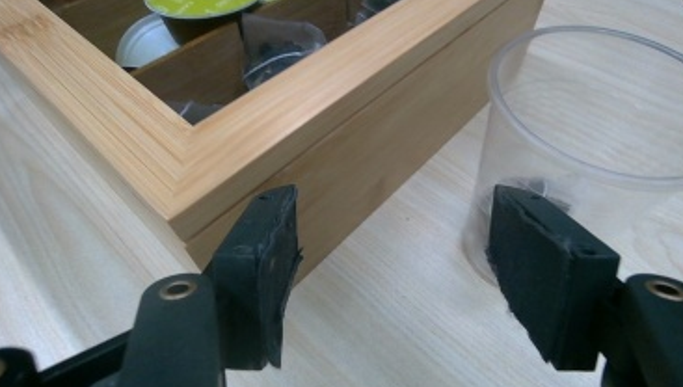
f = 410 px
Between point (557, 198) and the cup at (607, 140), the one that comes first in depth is point (557, 198).
